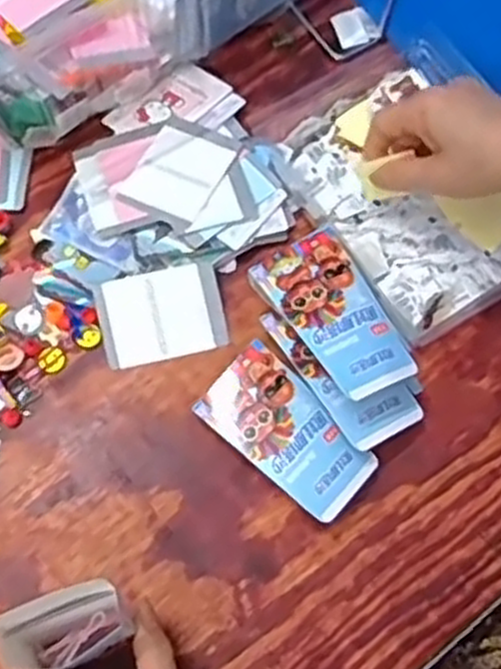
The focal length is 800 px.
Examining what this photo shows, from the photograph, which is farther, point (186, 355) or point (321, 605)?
point (186, 355)

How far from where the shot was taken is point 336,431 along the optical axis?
0.537 m

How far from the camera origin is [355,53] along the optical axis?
0.681 m

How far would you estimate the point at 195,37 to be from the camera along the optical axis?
63.5cm

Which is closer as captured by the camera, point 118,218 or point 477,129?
point 477,129

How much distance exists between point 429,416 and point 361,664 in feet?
0.575

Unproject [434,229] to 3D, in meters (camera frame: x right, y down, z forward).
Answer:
(0.133, -0.076, 0.583)

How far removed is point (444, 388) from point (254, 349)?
0.461 feet

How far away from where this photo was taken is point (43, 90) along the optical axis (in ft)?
1.998

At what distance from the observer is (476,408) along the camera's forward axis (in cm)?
56.8

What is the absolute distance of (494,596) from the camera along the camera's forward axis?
0.519 meters

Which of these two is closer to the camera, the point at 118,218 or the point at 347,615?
the point at 347,615

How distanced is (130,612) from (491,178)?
0.339 m

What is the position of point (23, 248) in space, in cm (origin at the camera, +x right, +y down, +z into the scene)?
(-17.1, -6.5, 61.1)

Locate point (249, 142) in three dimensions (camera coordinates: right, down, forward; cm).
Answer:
(-0.1, -14.6, 62.2)

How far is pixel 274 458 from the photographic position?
0.527m

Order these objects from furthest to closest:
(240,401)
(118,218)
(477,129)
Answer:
(118,218) → (240,401) → (477,129)

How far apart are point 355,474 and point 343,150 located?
9.71 inches

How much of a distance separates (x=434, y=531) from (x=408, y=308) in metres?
0.161

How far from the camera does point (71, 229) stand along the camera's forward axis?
1.999 ft

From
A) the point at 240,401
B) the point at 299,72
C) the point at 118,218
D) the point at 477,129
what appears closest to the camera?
the point at 477,129

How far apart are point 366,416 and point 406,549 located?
0.094 m

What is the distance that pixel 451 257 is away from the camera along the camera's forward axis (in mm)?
579
